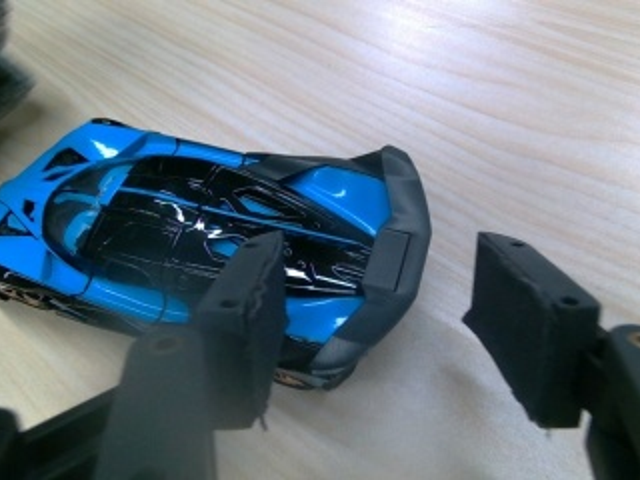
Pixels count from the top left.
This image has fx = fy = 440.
Depth estimate for the spot at (619,287), please. Use centimetres. Leave out the unit. -> 12.9
Who's farther from the camera here, the spot at (527,161) or the spot at (187,197)? -> spot at (527,161)
Measure the spot at (37,63) to the spot at (527,161), straight line. Use centimetres. Leave out the unit. -> 24.0
what's the real distance the spot at (619,287) to the spot at (575,181)
Use centimetres. Leave out the unit. -> 4.2
Can you see whether the spot at (421,449) or the spot at (407,147) is farther from the camera? -> spot at (407,147)
camera to the spot at (37,63) distance pls
Use centimetres. Leave out the unit. -> 22.8
Is the spot at (575,181) in excess of 9 cm from the lens? Return a boolean. -> True
What's the straight distance from the spot at (187,197) over to the spot at (407,147) (centimetres)? Leave out the unit. -> 8.5
